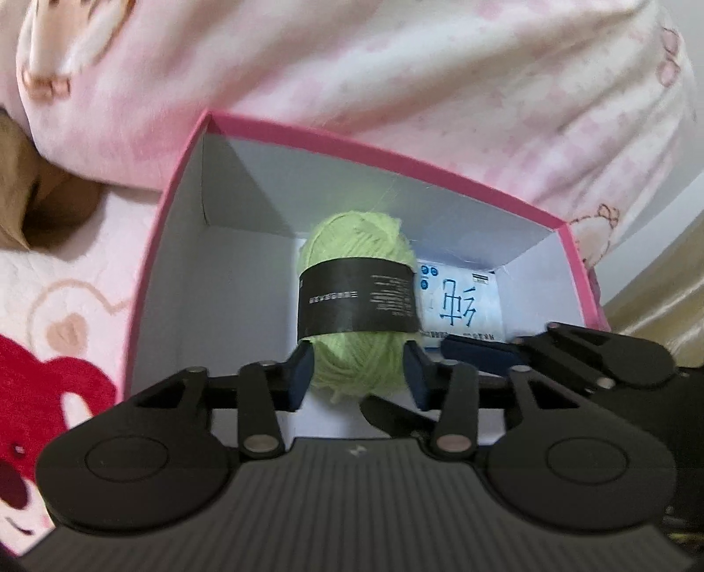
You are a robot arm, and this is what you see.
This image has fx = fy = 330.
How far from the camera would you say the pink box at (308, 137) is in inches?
6.4 inches
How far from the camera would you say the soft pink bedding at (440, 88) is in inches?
7.0 inches
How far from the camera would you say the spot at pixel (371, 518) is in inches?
1.7 inches
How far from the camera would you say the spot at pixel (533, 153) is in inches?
8.7 inches
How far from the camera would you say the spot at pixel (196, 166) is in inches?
6.2 inches
